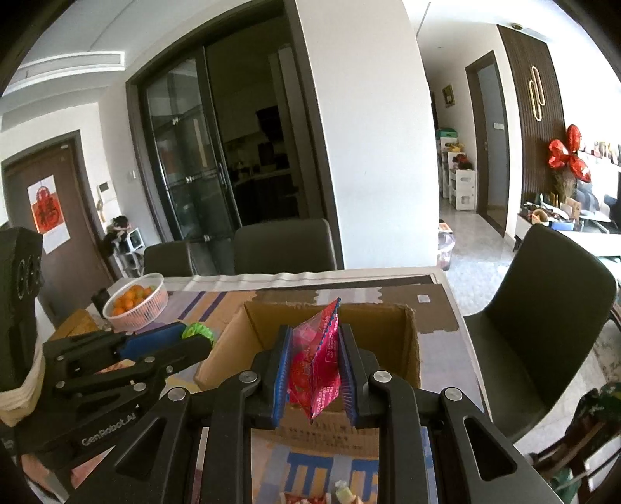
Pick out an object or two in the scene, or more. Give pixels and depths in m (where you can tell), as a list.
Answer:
- pink snack packet [316,360]: 0.097 m
- lollipop [195,330]

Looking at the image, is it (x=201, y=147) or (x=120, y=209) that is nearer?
(x=201, y=147)

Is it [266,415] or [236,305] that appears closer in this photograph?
[266,415]

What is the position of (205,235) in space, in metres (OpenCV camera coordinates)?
(-0.897, -0.264, 1.825)

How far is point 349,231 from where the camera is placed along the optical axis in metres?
1.395

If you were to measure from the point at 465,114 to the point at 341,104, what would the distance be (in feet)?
9.072

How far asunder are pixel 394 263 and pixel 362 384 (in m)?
1.443

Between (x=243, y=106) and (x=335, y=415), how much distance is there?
3936 mm

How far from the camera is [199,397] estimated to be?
0.219 feet

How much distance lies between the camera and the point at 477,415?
0.165 feet

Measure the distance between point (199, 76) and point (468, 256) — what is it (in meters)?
2.688

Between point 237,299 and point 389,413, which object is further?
point 237,299

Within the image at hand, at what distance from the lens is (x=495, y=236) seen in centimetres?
213.9

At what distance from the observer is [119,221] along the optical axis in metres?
1.683

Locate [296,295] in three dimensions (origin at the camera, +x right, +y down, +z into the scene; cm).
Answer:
(-4.5, 7.2, 59.9)

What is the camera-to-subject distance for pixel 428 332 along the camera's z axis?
408mm

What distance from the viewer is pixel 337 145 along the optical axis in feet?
3.806

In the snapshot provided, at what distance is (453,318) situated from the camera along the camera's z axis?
419mm
